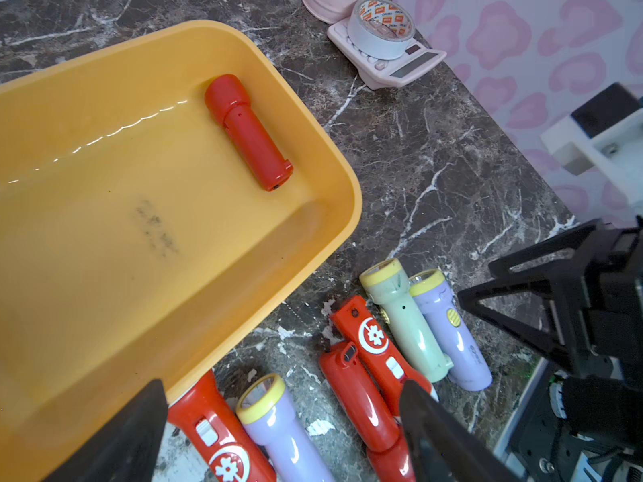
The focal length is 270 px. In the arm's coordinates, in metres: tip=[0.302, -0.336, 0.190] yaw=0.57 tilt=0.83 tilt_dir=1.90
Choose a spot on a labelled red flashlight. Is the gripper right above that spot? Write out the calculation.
Labelled red flashlight: pixel (227, 99)
Spot straight below the gripper: (237, 357)
Gap right in the picture ≈ -0.028 m
Gap up in the picture ≈ 0.242 m
Picture right, in the arm's axes = (cos(yaw), sin(yaw)) = (cos(0.57), sin(0.57)) = (0.842, 0.540)
Picture up, in the arm's axes = (-sin(yaw), cos(yaw)) = (-0.540, 0.842)
Move = gap right × picture right + gap up × picture up = -0.028 × (0.842, 0.540) + 0.242 × (-0.540, 0.842) = (-0.154, 0.189) m
New position = tip + move = (0.302, -0.336) + (-0.154, 0.189) = (0.148, -0.147) m
Distance to move = √((-0.154)² + 0.189²) = 0.244 m
Lined up (within 0.02 m)? 0.244 ≥ 0.02, so no
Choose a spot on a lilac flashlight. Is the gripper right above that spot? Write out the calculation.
Lilac flashlight: pixel (431, 292)
Spot straight below the gripper: (237, 357)
Gap right in the picture ≈ 0.193 m
Gap up in the picture ≈ 0.058 m
Picture right, in the arm's axes = (cos(yaw), sin(yaw)) = (cos(0.57), sin(0.57)) = (0.842, 0.540)
Picture up, in the arm's axes = (-sin(yaw), cos(yaw)) = (-0.540, 0.842)
Move = gap right × picture right + gap up × picture up = 0.193 × (0.842, 0.540) + 0.058 × (-0.540, 0.842) = (0.131, 0.153) m
New position = tip + move = (0.302, -0.336) + (0.131, 0.153) = (0.433, -0.183) m
Distance to move = √(0.131² + 0.153²) = 0.201 m
Lined up (within 0.02 m)? 0.201 ≥ 0.02, so no
